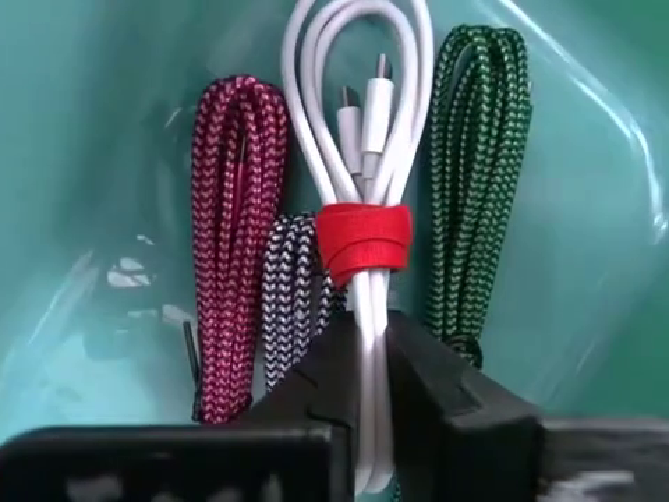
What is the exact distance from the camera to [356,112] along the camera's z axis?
0.361 ft

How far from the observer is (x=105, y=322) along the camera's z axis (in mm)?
125

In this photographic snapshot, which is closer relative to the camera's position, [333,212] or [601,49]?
[333,212]

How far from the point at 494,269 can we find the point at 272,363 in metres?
0.067

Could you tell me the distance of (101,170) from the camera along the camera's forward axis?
0.120 meters

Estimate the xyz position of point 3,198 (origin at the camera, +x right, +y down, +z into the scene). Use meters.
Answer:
(-0.084, -0.013, 0.112)

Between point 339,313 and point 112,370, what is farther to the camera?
point 112,370

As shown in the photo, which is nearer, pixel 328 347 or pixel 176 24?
pixel 328 347

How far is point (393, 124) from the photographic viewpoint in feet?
0.360

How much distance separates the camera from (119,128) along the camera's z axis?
120mm

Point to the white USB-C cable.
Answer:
[363,84]

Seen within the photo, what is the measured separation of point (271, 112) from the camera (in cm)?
11.5

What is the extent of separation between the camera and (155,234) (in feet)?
0.412

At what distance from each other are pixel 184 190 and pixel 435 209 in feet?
0.231

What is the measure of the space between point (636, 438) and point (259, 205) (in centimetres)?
9.7

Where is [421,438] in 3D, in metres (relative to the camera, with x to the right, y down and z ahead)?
(0.013, 0.028, 0.067)

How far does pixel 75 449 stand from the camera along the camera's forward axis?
0.110ft

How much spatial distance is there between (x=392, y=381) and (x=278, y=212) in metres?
0.059
